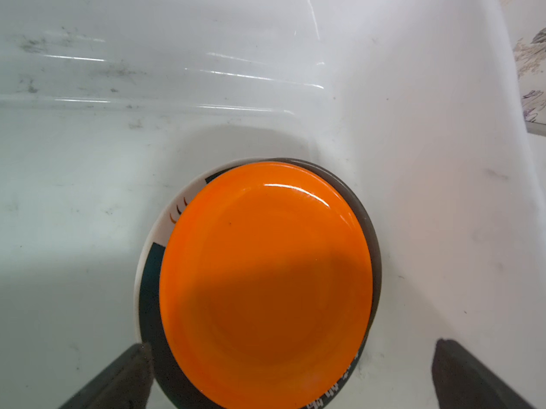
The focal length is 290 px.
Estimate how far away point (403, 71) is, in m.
0.214
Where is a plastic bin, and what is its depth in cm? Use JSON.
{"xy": [425, 116], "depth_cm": 20.2}
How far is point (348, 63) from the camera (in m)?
0.251
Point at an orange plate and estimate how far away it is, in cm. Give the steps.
Location: (265, 287)
Edge pixels: (159, 285), (372, 293)
Span in the image = √((372 − 159)² + (293 − 285)²) = 213 px
Physical span ≈ 14.7 cm
Distance = focal length × physical span ÷ span in the image = 290 × 14.7 ÷ 213 = 20.0 cm
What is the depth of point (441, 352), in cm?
9.2
